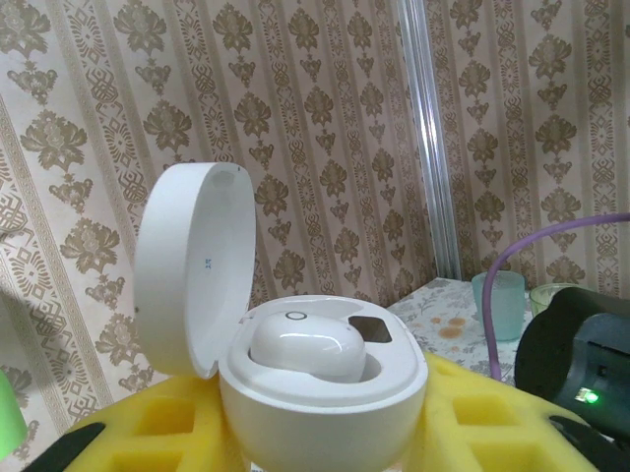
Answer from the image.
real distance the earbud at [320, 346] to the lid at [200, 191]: 3.2 cm
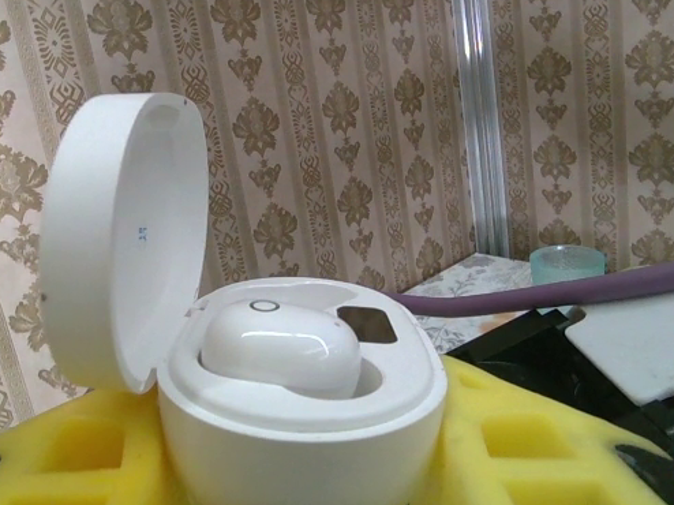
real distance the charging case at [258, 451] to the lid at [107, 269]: 2.5 cm
